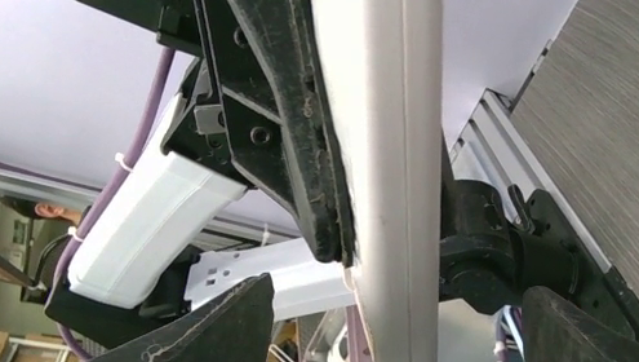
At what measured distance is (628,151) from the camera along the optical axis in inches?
16.71

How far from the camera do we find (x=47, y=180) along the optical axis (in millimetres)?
725

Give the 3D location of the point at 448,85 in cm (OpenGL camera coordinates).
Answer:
(16.3, 11.9, -69.5)

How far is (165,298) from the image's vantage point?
45.1 centimetres

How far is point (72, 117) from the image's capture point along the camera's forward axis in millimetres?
694

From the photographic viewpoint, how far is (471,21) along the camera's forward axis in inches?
25.56

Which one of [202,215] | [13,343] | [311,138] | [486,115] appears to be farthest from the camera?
[13,343]

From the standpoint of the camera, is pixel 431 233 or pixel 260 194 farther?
pixel 260 194

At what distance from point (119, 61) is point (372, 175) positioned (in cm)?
61.6

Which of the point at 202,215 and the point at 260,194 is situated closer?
the point at 202,215

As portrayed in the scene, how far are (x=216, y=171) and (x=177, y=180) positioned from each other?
0.079 ft

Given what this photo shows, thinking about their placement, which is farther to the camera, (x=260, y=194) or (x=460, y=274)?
(x=260, y=194)

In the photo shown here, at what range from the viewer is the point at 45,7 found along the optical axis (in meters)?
0.63

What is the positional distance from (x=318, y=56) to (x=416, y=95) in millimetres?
48

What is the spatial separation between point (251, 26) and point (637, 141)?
38.8 cm

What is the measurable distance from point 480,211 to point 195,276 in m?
0.23

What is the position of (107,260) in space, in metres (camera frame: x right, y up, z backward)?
(-0.139, -0.054, -0.394)

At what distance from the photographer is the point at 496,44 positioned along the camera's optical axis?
2.181ft

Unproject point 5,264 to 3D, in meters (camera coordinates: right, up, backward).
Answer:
(-0.356, -0.098, -0.695)

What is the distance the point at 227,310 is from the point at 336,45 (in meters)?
0.06

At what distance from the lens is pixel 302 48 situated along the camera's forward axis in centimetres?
13.6

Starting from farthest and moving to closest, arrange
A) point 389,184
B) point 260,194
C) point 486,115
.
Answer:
point 260,194 > point 486,115 > point 389,184

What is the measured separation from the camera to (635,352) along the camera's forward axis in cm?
8.7
